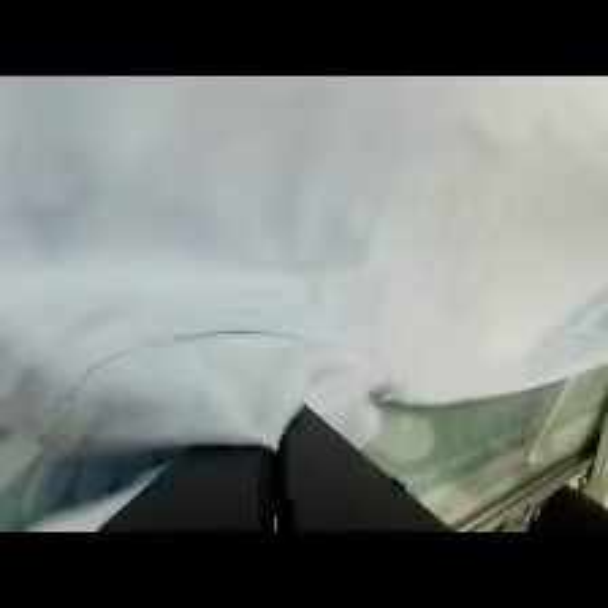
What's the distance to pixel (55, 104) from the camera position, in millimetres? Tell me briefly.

Approximately 155 mm.

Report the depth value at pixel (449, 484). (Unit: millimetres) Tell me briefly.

I'd say 465 mm.

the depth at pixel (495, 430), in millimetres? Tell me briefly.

488 mm.

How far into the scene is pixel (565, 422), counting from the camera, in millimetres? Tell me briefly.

Maybe 615 mm.

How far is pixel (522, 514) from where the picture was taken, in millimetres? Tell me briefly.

It's 614 mm away.

